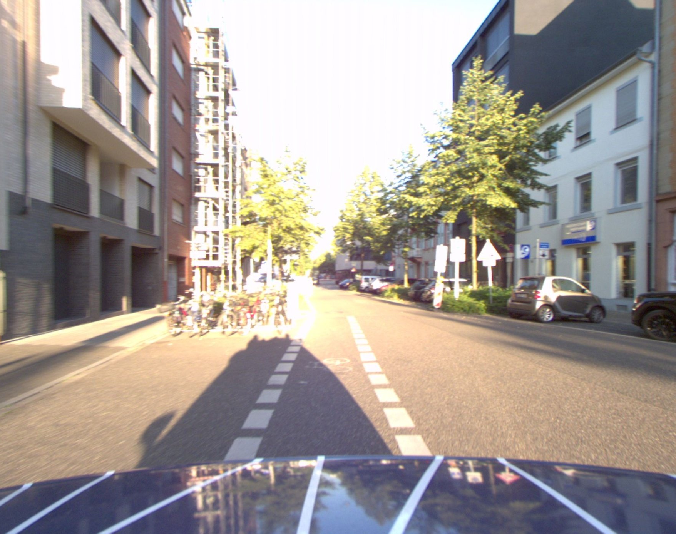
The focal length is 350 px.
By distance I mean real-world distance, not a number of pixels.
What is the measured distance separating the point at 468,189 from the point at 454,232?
13319 mm

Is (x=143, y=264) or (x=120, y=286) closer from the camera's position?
(x=120, y=286)

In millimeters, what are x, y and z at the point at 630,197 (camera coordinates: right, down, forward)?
(14578, -3436, 18497)

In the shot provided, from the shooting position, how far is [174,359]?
683cm

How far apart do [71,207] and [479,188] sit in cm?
1537

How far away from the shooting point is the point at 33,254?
8361mm

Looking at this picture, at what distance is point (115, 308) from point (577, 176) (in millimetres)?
21464

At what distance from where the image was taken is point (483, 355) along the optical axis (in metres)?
7.04

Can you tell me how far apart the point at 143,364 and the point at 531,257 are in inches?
798

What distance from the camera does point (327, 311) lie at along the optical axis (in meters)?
16.3

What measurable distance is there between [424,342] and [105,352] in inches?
286

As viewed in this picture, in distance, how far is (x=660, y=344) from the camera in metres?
8.31

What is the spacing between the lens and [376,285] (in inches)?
1259

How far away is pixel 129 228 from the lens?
1336cm

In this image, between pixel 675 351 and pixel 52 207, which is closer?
pixel 675 351

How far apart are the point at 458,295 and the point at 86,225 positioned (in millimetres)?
15091

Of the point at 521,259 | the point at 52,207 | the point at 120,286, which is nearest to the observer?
the point at 52,207

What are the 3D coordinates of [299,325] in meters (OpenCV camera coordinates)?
(-1.30, 1.95, 11.49)

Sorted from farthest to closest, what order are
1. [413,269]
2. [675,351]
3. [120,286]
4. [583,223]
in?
[413,269], [583,223], [120,286], [675,351]

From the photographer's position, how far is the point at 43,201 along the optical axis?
28.6ft

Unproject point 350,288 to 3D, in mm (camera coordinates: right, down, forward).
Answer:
(1444, 2731, 43363)

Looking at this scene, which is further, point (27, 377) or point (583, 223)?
point (583, 223)

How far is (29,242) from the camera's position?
8215mm
